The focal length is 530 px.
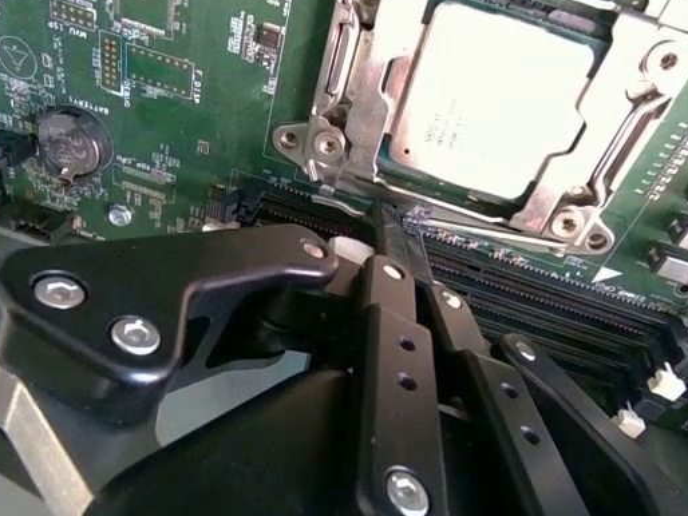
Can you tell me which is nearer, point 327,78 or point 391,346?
point 391,346

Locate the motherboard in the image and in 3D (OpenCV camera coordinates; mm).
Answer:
[190, 122], at (-46, -40, 158)

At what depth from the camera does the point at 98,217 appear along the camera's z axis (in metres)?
0.187

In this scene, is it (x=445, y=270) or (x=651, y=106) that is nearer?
(x=651, y=106)

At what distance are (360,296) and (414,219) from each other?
0.058 meters

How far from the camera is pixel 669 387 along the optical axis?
0.511ft

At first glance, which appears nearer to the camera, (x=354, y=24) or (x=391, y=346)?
(x=391, y=346)

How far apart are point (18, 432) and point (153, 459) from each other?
0.024m

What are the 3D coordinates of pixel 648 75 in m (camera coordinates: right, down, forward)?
(0.071, -0.042, 0.122)

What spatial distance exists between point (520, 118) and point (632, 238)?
53mm

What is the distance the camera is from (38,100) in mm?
165

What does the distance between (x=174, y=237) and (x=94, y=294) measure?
22 mm

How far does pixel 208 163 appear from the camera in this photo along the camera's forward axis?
165mm

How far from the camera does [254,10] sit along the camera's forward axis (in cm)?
13.7

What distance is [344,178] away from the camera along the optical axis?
0.510 ft

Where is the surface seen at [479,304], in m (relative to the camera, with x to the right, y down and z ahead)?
(0.044, 0.015, 0.172)

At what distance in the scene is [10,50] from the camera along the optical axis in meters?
0.157

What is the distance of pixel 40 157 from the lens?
0.176 metres
